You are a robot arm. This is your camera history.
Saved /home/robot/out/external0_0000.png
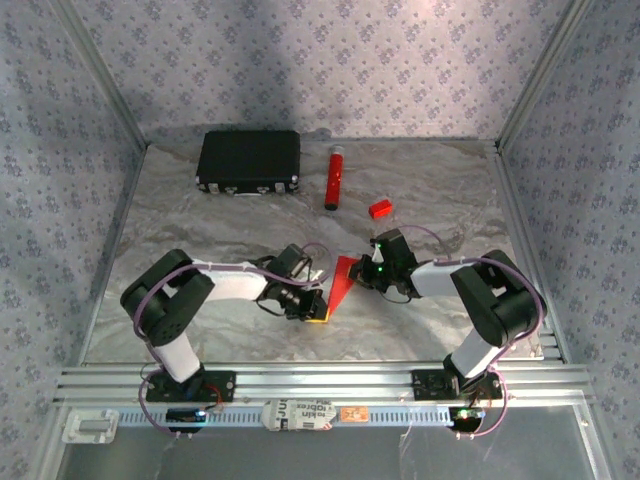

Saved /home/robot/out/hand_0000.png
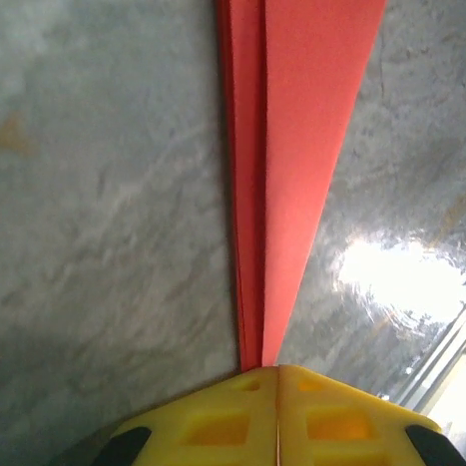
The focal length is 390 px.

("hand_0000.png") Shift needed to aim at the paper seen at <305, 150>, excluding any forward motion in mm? 6 mm right / 54 mm up
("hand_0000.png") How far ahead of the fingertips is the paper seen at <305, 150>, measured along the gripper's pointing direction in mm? 9 mm
